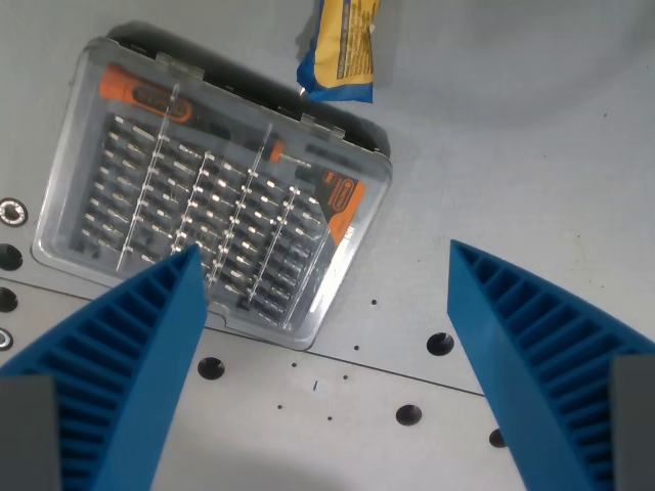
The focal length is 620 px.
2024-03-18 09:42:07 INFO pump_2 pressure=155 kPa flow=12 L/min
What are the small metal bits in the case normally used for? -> They are normally fitted into a screwdriver handle to turn different kinds of screws.
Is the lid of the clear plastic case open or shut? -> The lid of the clear plastic case is shut.
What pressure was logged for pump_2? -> The logged pressure for pump_2 was 155 kPa.
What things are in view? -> A clear case of screwdriver bits, a yellow and blue wrapper, a grey surface with holes, and two blue gripper fingers.
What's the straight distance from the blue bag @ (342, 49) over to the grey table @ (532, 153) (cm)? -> 13 cm
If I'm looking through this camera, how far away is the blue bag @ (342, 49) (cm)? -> 30 cm
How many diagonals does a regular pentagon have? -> A regular pentagon has five diagonals.
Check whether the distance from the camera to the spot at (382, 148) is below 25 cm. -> no
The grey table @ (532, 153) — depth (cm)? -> 36 cm
